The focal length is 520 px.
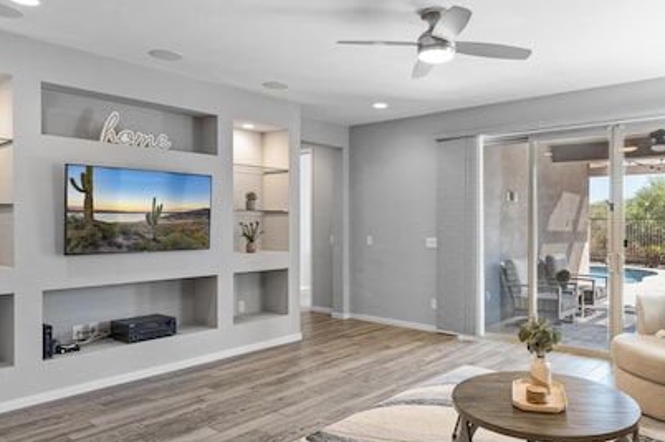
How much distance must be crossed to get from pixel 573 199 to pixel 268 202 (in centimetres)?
333

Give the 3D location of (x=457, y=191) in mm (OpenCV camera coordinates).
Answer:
(1483, -342, 6045)

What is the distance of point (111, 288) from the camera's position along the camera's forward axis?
487 centimetres

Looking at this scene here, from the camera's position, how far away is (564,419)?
213cm

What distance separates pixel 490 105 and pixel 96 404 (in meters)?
4.82

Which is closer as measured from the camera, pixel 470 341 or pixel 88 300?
pixel 88 300

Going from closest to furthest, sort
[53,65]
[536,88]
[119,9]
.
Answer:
1. [119,9]
2. [53,65]
3. [536,88]

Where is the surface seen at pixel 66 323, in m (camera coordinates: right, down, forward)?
(-2.20, 0.88, 4.59)

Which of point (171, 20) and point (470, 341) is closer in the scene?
point (171, 20)

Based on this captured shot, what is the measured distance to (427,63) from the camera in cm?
351

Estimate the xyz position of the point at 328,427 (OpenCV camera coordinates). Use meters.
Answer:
(-0.02, 1.34, 3.28)

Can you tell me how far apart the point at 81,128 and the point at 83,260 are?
115cm

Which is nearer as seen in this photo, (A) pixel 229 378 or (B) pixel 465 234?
(A) pixel 229 378

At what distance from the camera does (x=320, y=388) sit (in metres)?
4.15

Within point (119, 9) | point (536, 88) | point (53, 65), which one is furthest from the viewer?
point (536, 88)

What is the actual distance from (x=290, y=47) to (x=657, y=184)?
3.58m

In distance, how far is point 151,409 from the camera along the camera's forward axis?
379 centimetres

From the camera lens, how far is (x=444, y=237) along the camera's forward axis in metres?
6.16

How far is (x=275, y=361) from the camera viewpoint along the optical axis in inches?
197

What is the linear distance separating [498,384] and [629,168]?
3377 mm

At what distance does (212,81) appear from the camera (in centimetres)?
525

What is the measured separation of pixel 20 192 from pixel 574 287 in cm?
509

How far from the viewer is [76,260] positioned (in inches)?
171
